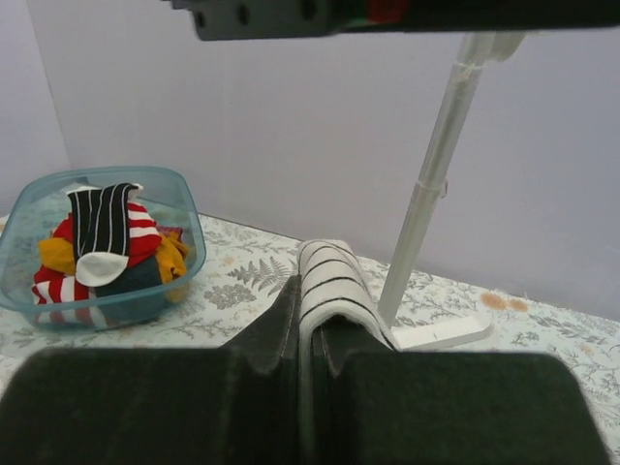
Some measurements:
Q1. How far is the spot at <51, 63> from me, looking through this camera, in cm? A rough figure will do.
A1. 71cm

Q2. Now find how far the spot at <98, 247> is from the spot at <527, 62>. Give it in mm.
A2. 590mm

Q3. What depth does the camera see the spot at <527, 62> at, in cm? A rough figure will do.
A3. 49cm

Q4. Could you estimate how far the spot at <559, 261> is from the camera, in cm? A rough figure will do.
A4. 60cm

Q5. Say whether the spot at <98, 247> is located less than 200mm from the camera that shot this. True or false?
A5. false

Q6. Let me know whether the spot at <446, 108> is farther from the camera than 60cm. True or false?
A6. false

